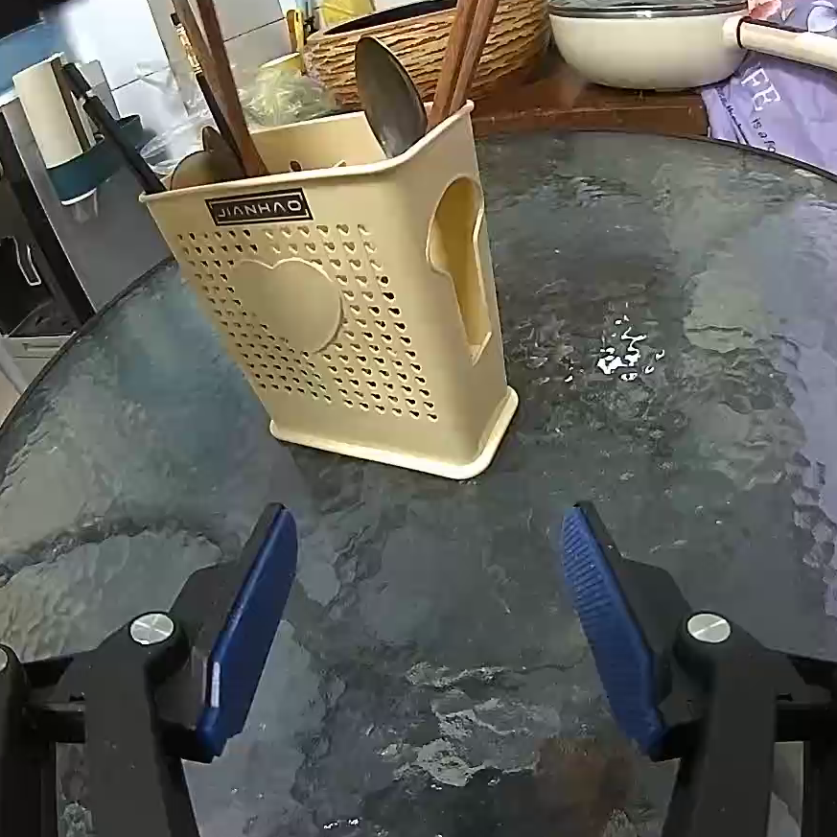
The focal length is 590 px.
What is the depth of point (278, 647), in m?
0.221
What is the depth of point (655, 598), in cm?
8.4
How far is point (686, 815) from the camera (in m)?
0.043
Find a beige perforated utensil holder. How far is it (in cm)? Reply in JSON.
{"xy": [343, 279], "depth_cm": 21.6}
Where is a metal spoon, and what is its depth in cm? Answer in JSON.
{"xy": [391, 102], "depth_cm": 21.4}
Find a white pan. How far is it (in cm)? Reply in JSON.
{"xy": [653, 33], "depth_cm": 58.4}
